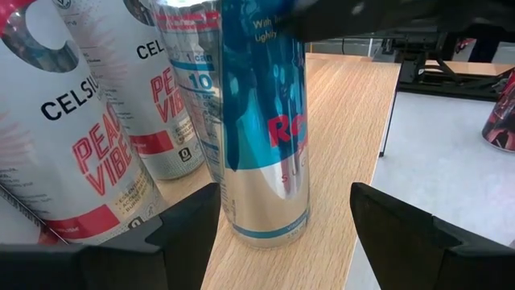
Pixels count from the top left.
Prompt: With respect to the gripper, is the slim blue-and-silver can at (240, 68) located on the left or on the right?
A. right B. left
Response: B.

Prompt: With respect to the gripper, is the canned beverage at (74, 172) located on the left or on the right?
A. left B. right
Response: A.

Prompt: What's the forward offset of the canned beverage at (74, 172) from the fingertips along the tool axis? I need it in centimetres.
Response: 0.8 cm

